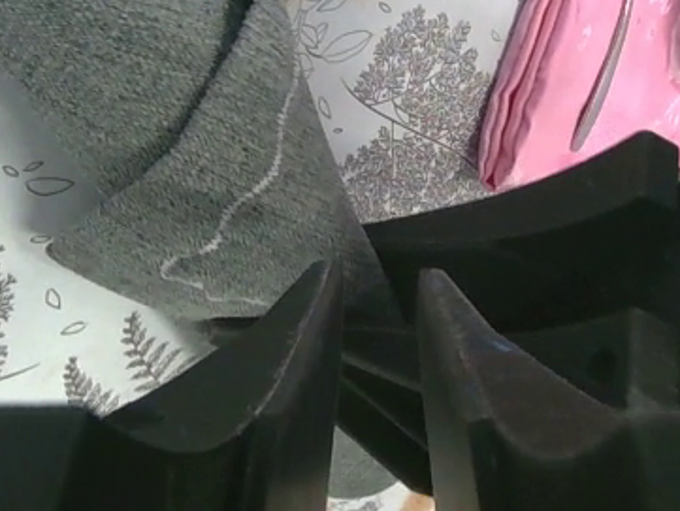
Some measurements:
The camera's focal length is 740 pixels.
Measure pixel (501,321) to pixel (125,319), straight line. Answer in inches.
It's about 4.1in.
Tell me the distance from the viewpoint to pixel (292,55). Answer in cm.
Around 15.0cm.
